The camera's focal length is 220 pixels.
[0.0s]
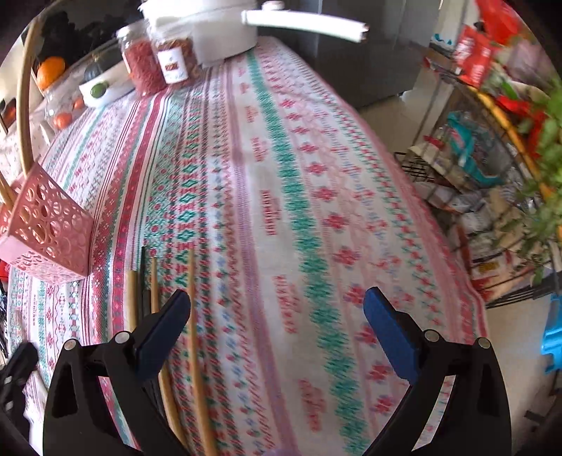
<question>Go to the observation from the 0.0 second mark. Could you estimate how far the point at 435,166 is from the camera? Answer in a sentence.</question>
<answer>The point at 435,166 appears at a camera distance of 9.6 in.</answer>
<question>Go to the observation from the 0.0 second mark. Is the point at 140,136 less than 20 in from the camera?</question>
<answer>yes</answer>
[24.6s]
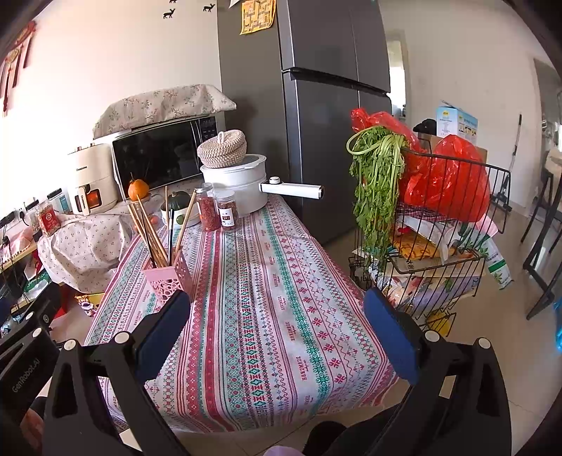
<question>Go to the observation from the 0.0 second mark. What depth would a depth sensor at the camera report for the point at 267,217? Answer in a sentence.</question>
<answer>Relative to the camera, the point at 267,217 sits at a depth of 6.5 in.</answer>
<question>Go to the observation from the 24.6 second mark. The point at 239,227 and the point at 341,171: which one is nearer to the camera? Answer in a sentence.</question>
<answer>In the depth comparison of the point at 239,227 and the point at 341,171, the closer one is the point at 239,227.</answer>
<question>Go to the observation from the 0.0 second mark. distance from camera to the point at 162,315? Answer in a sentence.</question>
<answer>The photo places the point at 162,315 at a depth of 3.2 in.</answer>
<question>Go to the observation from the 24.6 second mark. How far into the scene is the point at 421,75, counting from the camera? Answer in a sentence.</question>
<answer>The point at 421,75 has a depth from the camera of 65.9 in.</answer>
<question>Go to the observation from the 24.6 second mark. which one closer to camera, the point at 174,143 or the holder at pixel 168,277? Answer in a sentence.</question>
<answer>Of the point at 174,143 and the holder at pixel 168,277, nearest the camera position is the holder at pixel 168,277.</answer>
